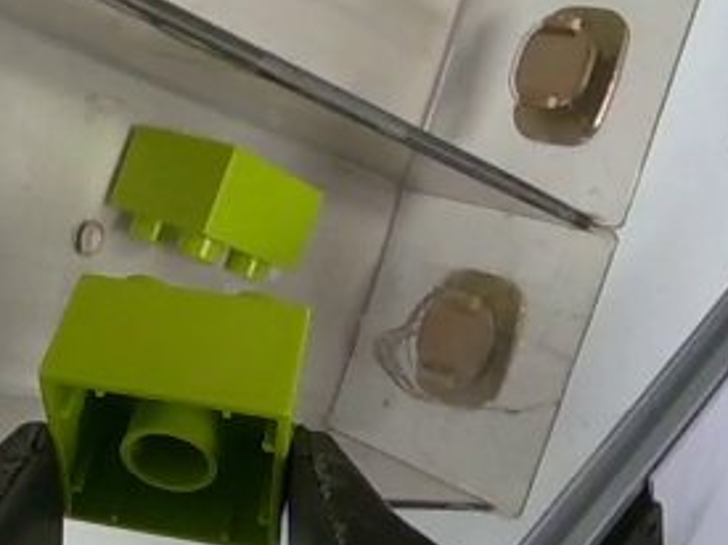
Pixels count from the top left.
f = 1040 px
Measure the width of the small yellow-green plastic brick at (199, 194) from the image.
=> 0.025 meters.
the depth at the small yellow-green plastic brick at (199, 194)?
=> 0.215 meters.
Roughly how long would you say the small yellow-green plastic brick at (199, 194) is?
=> 0.045 meters.
